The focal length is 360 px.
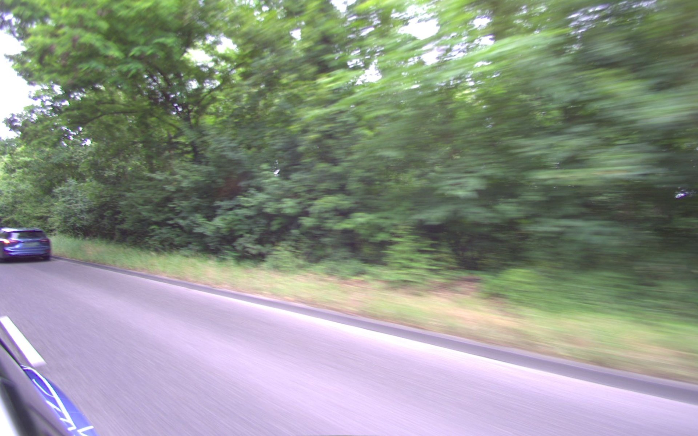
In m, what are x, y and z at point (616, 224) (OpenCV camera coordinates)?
(4.21, 0.12, 5.59)

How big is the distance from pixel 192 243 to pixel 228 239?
1.89 meters

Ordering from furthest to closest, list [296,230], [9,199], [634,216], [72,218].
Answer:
[9,199]
[72,218]
[296,230]
[634,216]

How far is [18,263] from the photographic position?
15.4 m

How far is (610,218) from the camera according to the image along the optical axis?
5538mm

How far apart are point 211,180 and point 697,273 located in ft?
33.9

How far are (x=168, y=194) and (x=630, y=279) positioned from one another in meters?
12.4

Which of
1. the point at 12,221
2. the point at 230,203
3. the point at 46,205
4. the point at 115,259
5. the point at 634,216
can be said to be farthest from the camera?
the point at 12,221

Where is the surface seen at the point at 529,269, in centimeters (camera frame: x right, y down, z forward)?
(356, 98, 694)

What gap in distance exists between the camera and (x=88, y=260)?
14581mm

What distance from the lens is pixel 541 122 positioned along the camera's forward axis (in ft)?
18.4

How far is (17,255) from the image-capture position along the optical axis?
45.0ft

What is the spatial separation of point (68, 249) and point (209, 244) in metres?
9.97

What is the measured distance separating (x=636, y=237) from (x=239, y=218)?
912 centimetres

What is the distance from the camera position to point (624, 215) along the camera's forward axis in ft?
21.1

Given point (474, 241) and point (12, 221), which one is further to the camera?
point (12, 221)

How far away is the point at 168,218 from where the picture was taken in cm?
1289

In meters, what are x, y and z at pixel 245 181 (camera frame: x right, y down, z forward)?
(-3.20, -1.12, 11.89)

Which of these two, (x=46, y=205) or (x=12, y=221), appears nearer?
(x=46, y=205)

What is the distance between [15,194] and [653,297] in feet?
139

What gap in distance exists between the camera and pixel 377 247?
32.3ft

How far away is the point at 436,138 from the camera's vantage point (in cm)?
735
